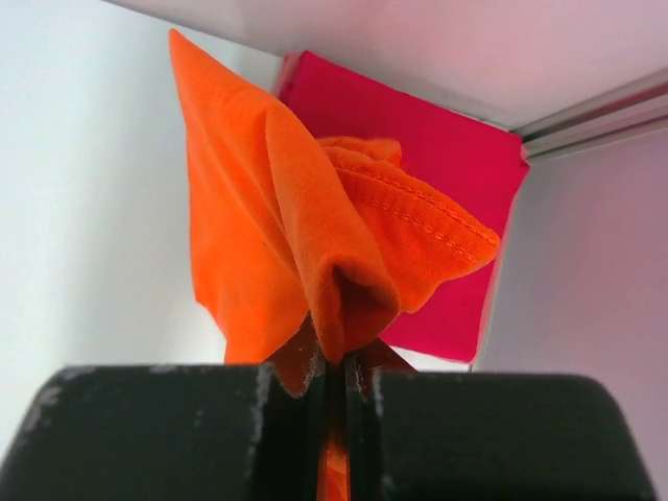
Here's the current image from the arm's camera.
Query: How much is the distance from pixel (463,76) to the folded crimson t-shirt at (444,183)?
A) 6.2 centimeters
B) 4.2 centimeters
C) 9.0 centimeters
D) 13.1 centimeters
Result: C
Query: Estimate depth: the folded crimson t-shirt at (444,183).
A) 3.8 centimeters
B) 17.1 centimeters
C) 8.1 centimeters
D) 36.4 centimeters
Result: D
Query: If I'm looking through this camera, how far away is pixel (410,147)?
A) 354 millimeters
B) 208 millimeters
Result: A
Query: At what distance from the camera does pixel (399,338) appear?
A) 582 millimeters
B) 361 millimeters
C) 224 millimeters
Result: B
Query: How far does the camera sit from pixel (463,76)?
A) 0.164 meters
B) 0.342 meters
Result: B
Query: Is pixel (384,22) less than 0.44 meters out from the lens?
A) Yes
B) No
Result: A
